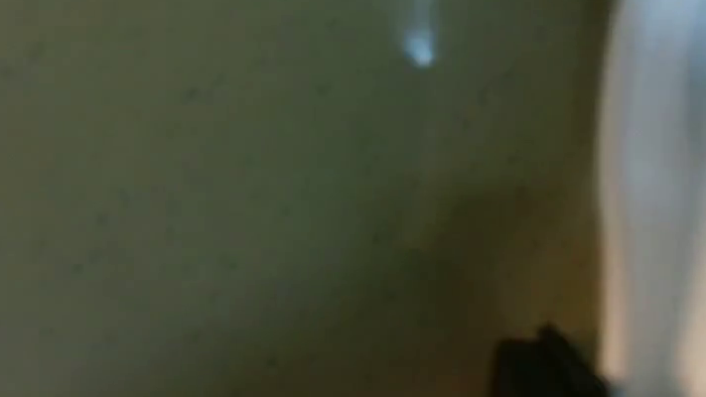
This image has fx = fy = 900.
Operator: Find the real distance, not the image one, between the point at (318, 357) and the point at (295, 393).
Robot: approx. 0.005 m
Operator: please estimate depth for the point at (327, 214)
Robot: approx. 0.112 m
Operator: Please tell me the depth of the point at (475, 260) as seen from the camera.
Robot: approx. 0.116 m
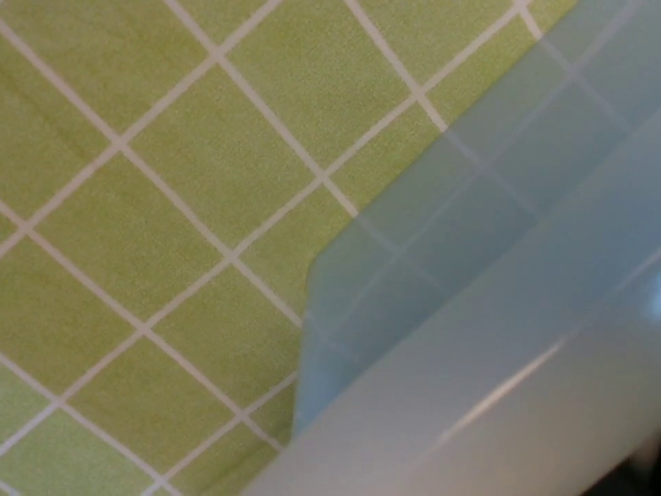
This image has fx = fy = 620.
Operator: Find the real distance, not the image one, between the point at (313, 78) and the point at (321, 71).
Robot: approx. 0.003 m
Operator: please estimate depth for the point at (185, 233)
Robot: approx. 0.197 m
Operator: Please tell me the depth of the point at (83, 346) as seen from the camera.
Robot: approx. 0.205 m
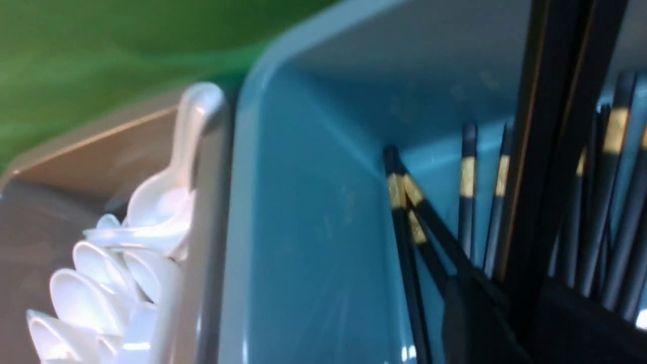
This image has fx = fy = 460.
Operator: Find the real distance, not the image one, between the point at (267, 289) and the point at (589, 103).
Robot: approx. 0.151 m
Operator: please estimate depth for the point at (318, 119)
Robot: approx. 0.243 m
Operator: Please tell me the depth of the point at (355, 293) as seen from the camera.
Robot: approx. 0.227 m
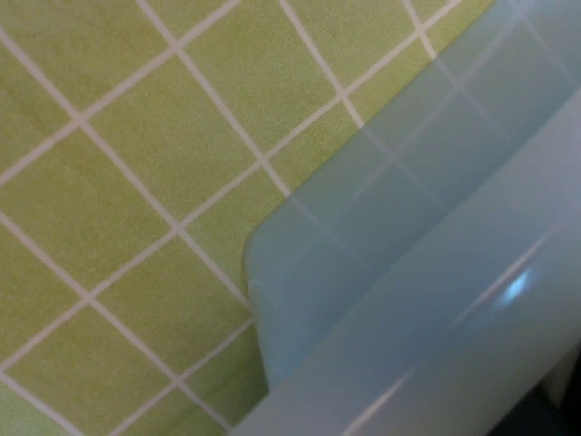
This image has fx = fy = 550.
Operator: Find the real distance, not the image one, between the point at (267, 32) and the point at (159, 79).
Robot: approx. 0.040 m
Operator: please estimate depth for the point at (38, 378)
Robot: approx. 0.197 m
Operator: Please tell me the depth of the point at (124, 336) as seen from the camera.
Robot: approx. 0.202 m
